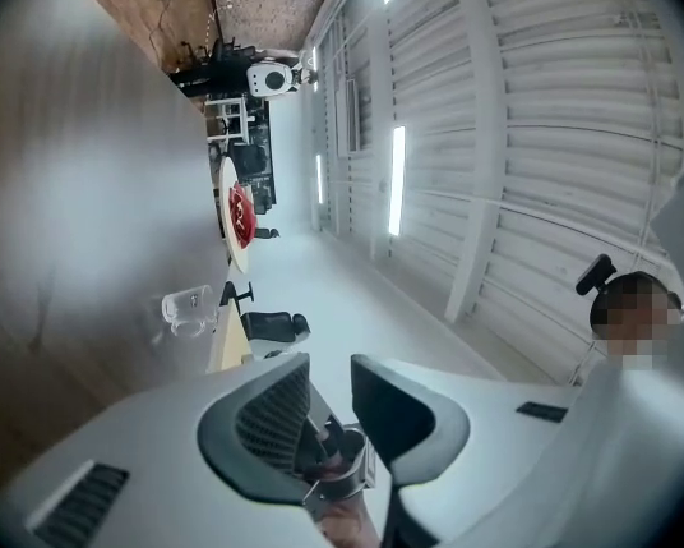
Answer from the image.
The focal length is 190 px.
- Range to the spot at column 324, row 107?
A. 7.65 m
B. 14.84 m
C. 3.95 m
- C. 3.95 m
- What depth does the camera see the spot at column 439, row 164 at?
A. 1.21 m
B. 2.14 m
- B. 2.14 m
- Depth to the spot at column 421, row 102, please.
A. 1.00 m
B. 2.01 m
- B. 2.01 m
